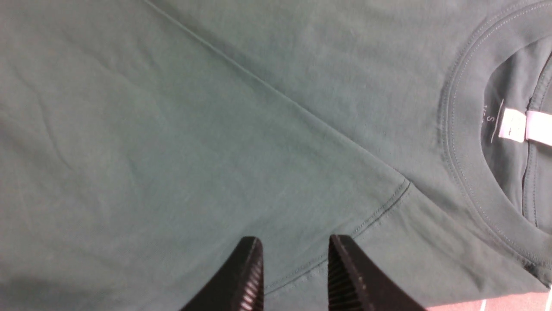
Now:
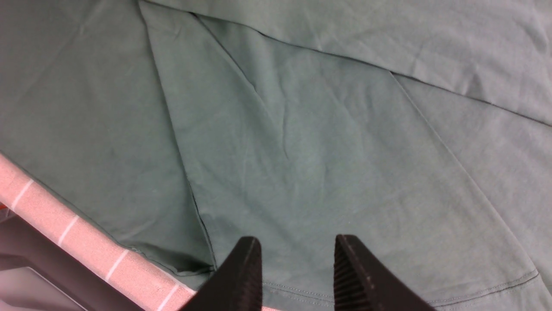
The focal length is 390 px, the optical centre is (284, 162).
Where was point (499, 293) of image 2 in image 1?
[378, 221]
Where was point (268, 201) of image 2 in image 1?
[70, 231]
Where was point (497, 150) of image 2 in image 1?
[322, 63]
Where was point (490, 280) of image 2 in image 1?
[364, 212]
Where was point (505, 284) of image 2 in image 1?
[381, 209]
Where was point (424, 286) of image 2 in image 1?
[296, 248]
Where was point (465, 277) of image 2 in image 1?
[337, 219]
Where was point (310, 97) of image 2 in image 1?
[71, 80]
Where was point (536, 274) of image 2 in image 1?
[408, 184]
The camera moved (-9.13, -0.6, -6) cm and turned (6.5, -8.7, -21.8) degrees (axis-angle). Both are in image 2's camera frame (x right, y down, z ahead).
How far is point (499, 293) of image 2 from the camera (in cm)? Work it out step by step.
Same point in image 1: (378, 221)
Lens distortion: small
With the camera's turn undone = (378, 221) rotated by (-6.5, 8.7, 21.8) degrees = (406, 315)
Parallax in x = 406 − 499 = -93 px
Pixels from centre = 406 − 284 = 122 px
Depth = (focal length × move right − pixels from centre × move ahead) / parallax = (390 × (-9.13) − 122 × (-6)) / (-93) = (-3560.7 − (-732)) / (-93) = -2828.7 / (-93) = 30.4 cm
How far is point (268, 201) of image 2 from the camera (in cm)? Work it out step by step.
Same point in image 1: (70, 231)
Lens distortion: small
With the camera's turn undone = (70, 231) rotated by (-6.5, 8.7, 21.8) degrees = (121, 200)
Parallax in x = 121 − 268 = -147 px
Pixels from centre = 121 − 284 = -163 px
Depth = (focal length × move right − pixels from centre × move ahead) / parallax = (390 × (-9.13) − (-163) × (-6)) / (-147) = (-3560.7 − 978) / (-147) = -4538.7 / (-147) = 30.9 cm
